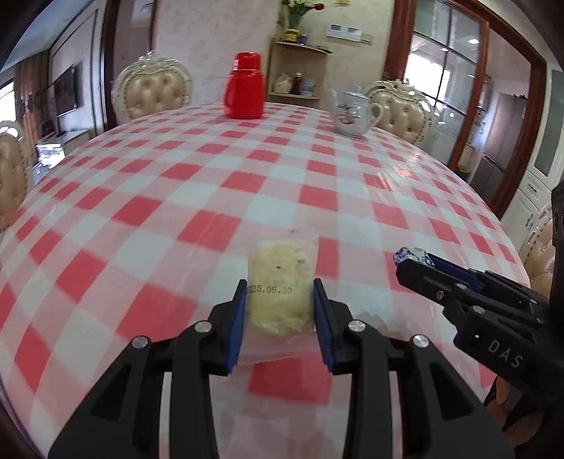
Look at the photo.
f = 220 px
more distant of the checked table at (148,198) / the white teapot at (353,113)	The white teapot.
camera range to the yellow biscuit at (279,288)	0.109 meters.
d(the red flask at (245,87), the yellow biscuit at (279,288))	0.666 meters.
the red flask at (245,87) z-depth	0.559 meters.
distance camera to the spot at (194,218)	0.235 meters.
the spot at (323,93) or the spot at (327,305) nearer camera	The spot at (327,305).
